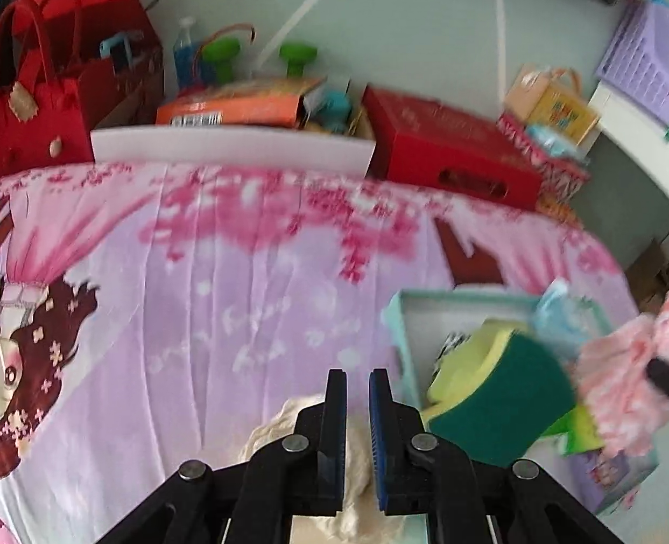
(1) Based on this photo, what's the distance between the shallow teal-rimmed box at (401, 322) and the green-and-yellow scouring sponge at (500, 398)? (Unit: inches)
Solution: 3.8 in
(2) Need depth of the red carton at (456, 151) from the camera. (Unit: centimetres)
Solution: 48.9 cm
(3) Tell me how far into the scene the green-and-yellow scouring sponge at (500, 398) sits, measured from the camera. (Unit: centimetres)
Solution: 17.2 cm
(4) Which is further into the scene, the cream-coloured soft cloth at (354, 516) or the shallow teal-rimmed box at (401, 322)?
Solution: the shallow teal-rimmed box
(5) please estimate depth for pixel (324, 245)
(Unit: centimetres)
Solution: 32.6 cm
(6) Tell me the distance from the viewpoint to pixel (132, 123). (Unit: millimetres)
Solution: 457 mm
